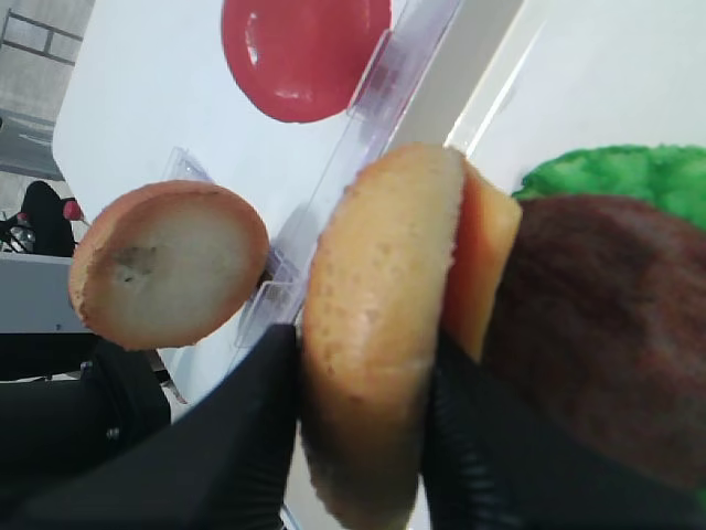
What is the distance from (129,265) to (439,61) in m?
0.164

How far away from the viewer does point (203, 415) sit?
0.260 ft

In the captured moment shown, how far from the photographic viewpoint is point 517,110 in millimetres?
219

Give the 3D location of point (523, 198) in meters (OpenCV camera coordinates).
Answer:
(0.056, -0.017, 0.179)

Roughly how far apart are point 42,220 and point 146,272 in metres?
1.933

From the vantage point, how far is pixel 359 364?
8.9 centimetres

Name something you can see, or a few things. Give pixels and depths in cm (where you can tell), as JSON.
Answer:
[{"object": "cheese", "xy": [485, 260]}, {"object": "patty", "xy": [607, 332]}, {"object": "bun", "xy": [381, 332], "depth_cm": 8.9}]

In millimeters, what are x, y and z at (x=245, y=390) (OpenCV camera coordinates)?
(-18, 23, 87)

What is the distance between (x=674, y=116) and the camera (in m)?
0.180

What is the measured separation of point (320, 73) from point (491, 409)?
0.191 metres

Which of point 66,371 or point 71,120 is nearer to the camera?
point 71,120

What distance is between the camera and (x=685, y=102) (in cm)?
17.8

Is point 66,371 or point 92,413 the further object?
point 66,371

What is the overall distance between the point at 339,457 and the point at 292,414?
13mm

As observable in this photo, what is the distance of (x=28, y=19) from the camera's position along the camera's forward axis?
2.625 meters

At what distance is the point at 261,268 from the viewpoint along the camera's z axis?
30.4 centimetres

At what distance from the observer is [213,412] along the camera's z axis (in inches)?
3.17

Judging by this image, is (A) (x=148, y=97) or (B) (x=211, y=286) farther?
(A) (x=148, y=97)
